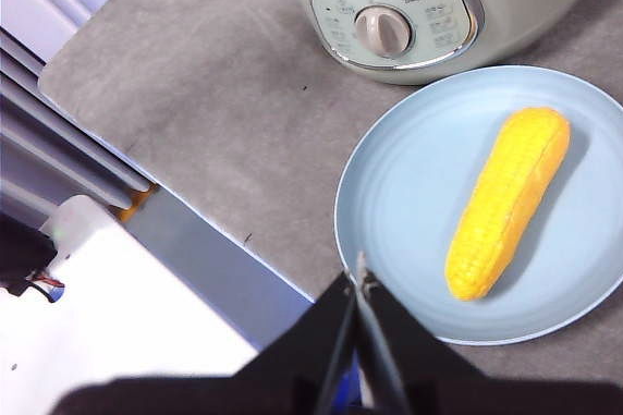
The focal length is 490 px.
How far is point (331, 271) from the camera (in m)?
0.35
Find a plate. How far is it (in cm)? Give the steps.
Location: (410, 174)
Opposite edges: (387, 112), (616, 287)
Size in pixels = √((616 − 387)² + (287 − 112)²) = 288 px
Physical size ≈ 19.6 cm
Depth = focal length × physical size ÷ size in pixels = 490 × 19.6 ÷ 288 = 33.3 cm
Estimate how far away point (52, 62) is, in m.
0.72
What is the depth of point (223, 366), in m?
0.35
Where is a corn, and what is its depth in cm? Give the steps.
Location: (530, 145)
Opposite edges: (455, 296), (549, 109)
Size in pixels = √((549 − 455)² + (296 − 109)²) = 209 px
Physical size ≈ 12.9 cm
Depth = focal length × physical size ÷ size in pixels = 490 × 12.9 ÷ 209 = 30.2 cm
